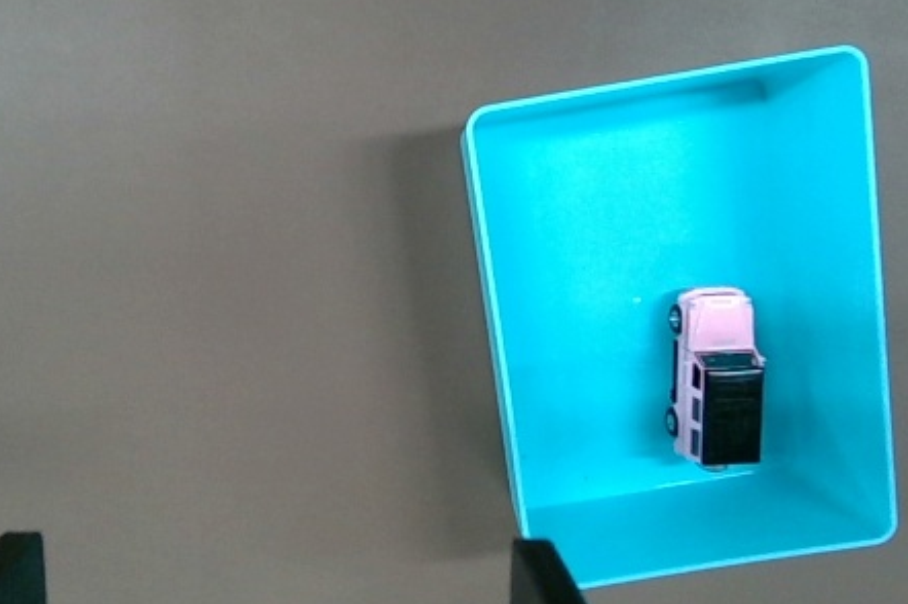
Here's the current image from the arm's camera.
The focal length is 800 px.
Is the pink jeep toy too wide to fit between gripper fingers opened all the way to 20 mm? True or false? true
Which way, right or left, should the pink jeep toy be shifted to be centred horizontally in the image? left
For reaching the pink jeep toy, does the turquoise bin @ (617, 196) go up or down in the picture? down
